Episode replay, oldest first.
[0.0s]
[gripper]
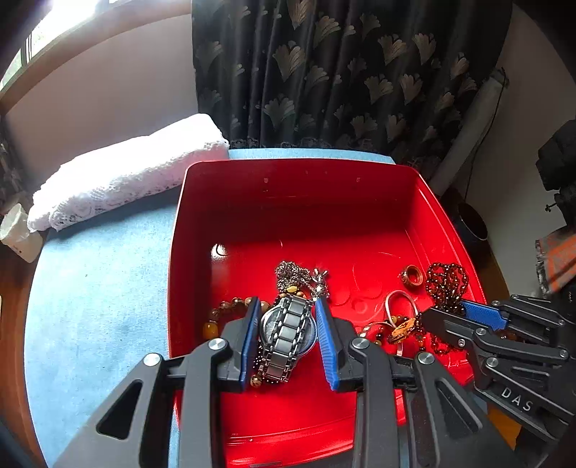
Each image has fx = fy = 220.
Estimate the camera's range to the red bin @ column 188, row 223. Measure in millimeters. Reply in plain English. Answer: It's about 165mm away.
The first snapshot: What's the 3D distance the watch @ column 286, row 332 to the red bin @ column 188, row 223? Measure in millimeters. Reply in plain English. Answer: 117mm or so.
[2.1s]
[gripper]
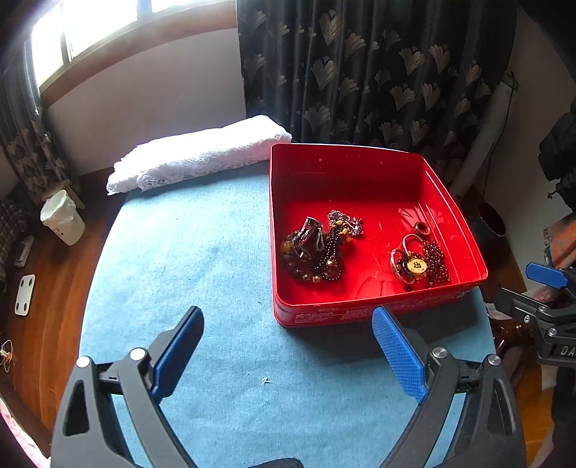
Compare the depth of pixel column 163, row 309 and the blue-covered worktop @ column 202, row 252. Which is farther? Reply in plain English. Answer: That would be the blue-covered worktop @ column 202, row 252.
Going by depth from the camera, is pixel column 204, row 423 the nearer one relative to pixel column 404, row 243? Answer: Yes
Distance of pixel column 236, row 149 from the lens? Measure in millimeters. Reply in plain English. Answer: Roughly 323mm from the viewpoint.
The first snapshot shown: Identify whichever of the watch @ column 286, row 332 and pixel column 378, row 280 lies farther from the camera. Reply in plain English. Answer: Pixel column 378, row 280, it's more distant.
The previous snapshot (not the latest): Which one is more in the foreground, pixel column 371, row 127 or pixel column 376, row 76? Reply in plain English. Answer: Pixel column 376, row 76 is closest.
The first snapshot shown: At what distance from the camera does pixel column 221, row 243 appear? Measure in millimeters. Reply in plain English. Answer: Roughly 210mm from the viewpoint.
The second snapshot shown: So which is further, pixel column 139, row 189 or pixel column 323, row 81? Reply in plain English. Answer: The more distant is pixel column 323, row 81.
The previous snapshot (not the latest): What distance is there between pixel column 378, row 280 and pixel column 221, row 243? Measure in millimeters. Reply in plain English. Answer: Somewhere around 163mm.
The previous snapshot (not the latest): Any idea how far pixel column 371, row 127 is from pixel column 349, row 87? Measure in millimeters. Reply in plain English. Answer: Around 243mm, point to point.
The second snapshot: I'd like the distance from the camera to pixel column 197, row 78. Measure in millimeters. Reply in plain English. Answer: Roughly 626mm.
